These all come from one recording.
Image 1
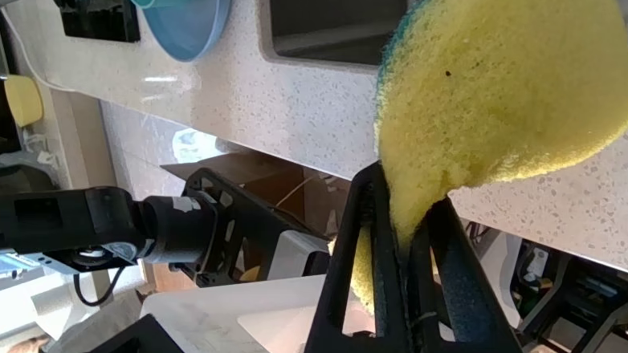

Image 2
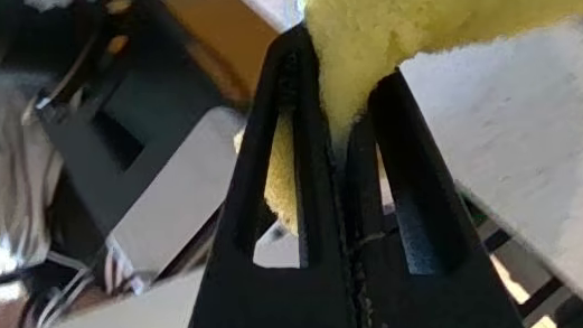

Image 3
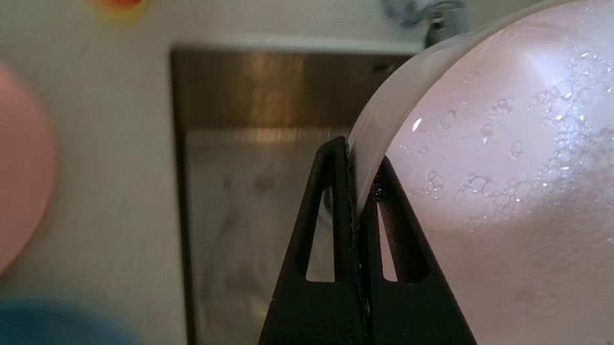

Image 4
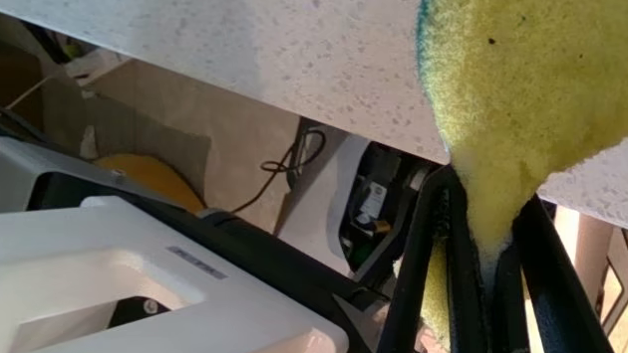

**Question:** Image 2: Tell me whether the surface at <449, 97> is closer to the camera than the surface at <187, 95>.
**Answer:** yes

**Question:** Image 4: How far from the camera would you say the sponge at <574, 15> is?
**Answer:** 3.6 in

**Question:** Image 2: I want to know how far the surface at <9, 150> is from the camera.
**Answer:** 46.0 in

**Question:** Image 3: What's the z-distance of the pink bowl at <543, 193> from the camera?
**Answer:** 7.1 in

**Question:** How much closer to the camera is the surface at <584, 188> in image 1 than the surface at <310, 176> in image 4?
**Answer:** 34.7 in

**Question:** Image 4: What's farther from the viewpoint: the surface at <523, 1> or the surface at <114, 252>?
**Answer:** the surface at <114, 252>

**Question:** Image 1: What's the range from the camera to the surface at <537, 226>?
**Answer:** 13.8 in

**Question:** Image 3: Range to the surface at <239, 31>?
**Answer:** 16.1 in

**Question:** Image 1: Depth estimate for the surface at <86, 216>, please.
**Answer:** 23.2 in

